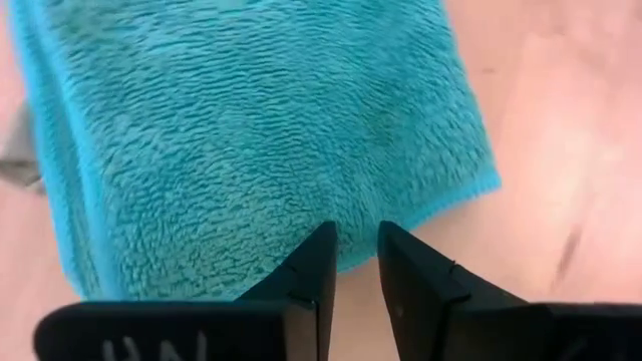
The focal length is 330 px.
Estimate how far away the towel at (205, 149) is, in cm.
10.8
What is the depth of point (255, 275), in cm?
10.5
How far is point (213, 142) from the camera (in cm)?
10.7
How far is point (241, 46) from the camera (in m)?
0.112
